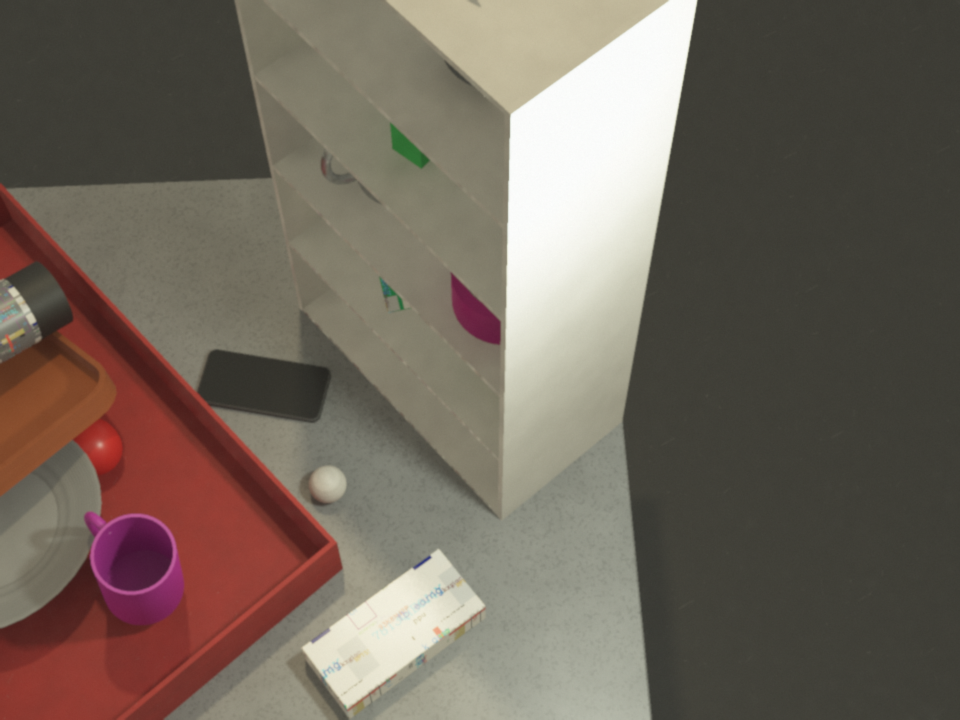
Q1. What is the direct line distance between the phone at column 264, row 385 and the box at column 394, row 633, in meters?
A1. 0.33

Q2. What is the direct line distance between the mug at column 136, row 567 and the ball at column 327, row 484, in meters?
A2. 0.21

Q3. Please tell me how long the phone at column 264, row 385 is. [meters]
A3. 0.14

